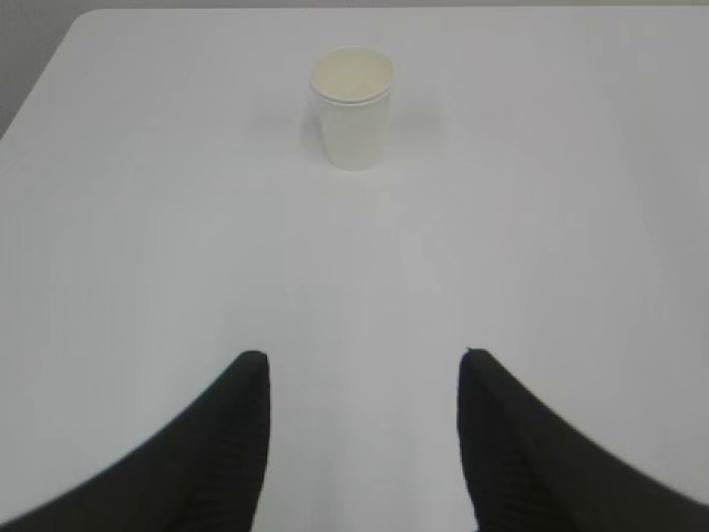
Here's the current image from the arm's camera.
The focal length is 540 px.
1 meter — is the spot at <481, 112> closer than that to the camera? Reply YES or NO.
YES

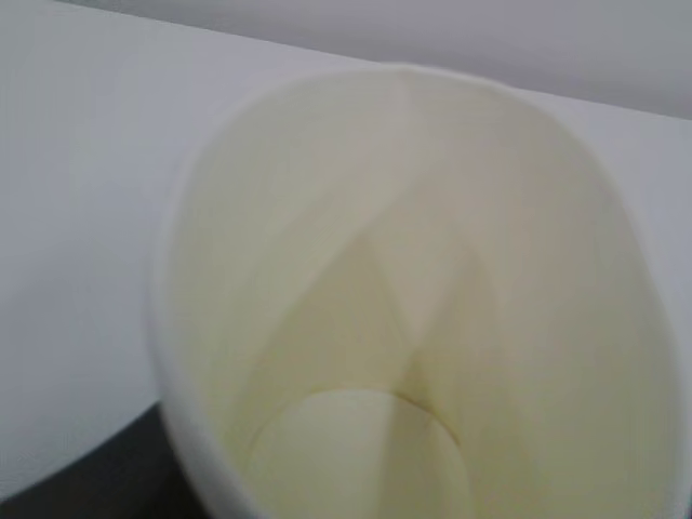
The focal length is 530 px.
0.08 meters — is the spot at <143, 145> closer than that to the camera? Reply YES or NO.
NO

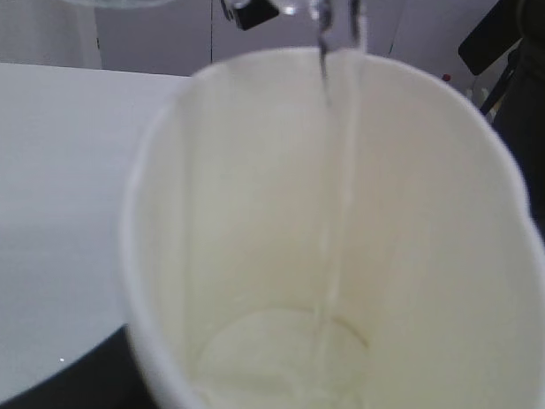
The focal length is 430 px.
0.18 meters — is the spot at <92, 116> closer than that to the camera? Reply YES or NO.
NO

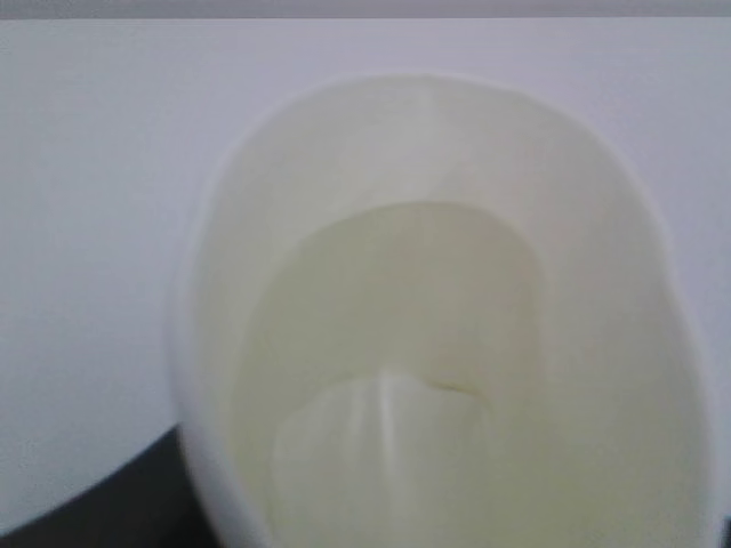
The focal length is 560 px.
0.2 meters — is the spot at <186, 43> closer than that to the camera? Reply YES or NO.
NO

